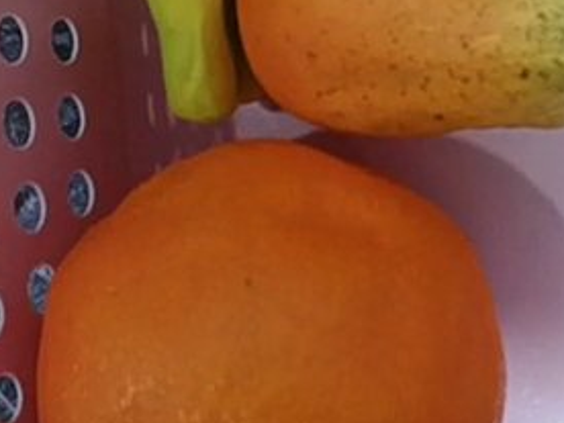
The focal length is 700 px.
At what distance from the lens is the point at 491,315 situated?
0.321 ft

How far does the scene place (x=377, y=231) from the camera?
92 mm

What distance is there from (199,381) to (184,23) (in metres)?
0.054

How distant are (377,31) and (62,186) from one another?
7.0cm

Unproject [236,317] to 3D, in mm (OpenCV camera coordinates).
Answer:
(-6, 13, 85)

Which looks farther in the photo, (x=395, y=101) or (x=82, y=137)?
(x=82, y=137)

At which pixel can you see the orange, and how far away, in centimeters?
(268, 377), 8.2 centimeters

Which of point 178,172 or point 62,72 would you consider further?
point 62,72

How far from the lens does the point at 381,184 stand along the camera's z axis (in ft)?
0.329

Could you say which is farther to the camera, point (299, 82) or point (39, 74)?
point (39, 74)

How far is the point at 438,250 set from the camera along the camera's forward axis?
95 millimetres

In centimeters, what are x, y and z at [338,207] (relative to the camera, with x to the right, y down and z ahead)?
(0.8, -0.1, 9.4)

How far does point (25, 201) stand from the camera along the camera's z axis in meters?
0.119

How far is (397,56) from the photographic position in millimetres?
87

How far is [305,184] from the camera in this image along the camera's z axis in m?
0.096

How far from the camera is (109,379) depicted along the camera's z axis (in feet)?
0.281

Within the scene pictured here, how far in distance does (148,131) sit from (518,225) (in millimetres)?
79

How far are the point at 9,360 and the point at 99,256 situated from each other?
0.033 metres
